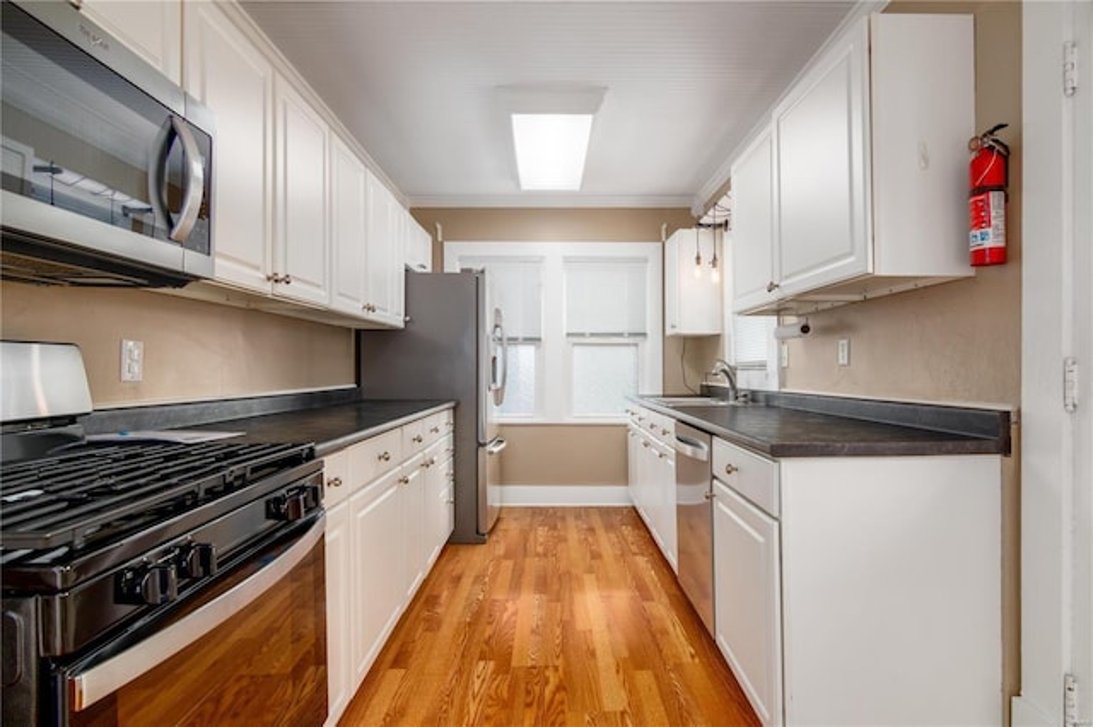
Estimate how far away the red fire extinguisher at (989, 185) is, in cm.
144.0
